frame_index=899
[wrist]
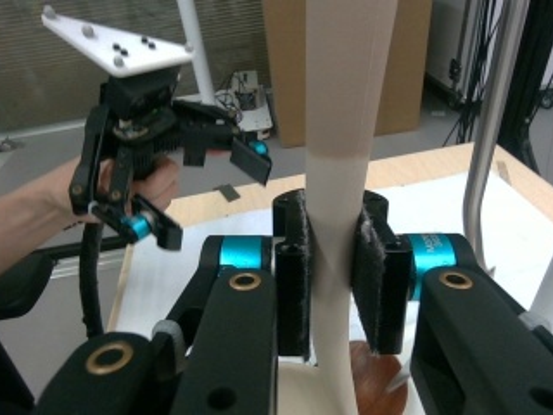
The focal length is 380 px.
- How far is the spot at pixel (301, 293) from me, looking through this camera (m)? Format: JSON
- {"value_m": 0.08}
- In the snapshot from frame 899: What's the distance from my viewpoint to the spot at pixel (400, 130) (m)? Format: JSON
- {"value_m": 1.96}
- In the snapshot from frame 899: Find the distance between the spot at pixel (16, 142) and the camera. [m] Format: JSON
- {"value_m": 2.42}
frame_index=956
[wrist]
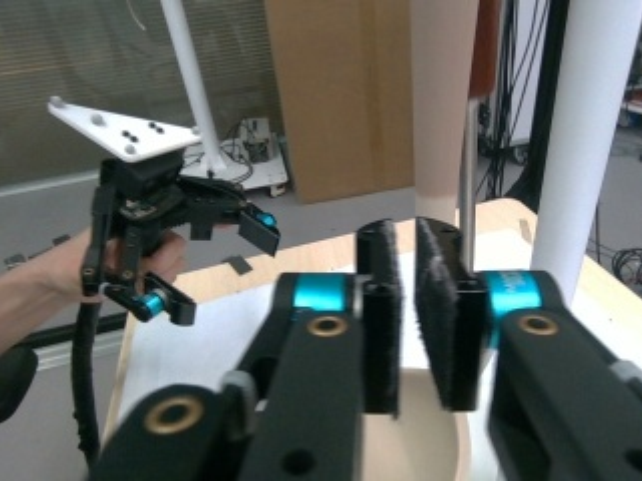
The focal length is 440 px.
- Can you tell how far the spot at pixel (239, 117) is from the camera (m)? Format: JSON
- {"value_m": 2.49}
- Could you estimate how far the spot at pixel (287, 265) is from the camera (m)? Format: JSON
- {"value_m": 0.61}
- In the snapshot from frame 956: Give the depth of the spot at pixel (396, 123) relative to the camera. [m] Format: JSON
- {"value_m": 1.87}
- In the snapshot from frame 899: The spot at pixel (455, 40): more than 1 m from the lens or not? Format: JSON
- {"value": true}
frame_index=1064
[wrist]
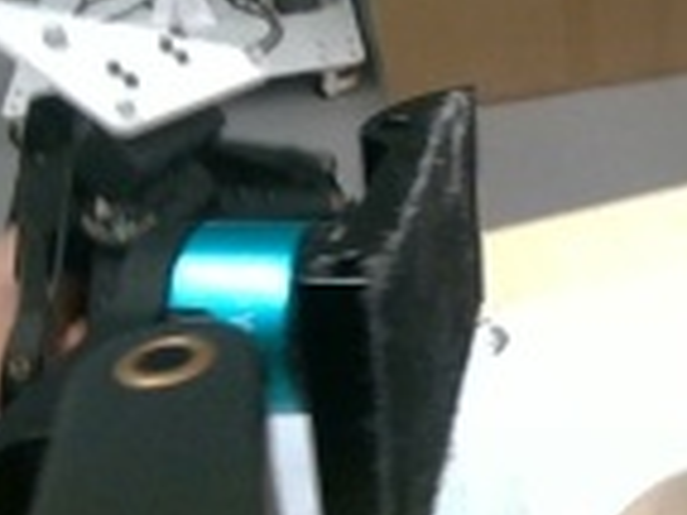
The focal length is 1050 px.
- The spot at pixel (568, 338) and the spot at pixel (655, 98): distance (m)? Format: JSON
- {"value_m": 1.51}
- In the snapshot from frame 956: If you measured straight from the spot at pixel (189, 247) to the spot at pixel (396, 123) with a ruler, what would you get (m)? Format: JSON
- {"value_m": 1.02}
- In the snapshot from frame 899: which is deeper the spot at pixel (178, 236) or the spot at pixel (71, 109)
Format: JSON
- {"value": "spot at pixel (71, 109)"}
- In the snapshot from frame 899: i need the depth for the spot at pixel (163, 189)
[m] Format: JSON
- {"value_m": 0.31}
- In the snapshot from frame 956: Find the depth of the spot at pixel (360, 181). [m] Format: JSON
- {"value_m": 1.99}
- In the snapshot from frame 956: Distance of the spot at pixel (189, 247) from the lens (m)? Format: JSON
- {"value_m": 1.84}
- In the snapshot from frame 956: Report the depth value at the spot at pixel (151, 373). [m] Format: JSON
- {"value_m": 0.47}
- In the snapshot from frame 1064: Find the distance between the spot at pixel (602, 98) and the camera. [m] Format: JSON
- {"value_m": 2.00}
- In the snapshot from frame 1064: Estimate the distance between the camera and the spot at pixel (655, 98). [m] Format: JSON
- {"value_m": 1.97}
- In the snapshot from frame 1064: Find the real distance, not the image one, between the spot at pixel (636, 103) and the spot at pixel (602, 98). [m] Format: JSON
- {"value_m": 0.07}
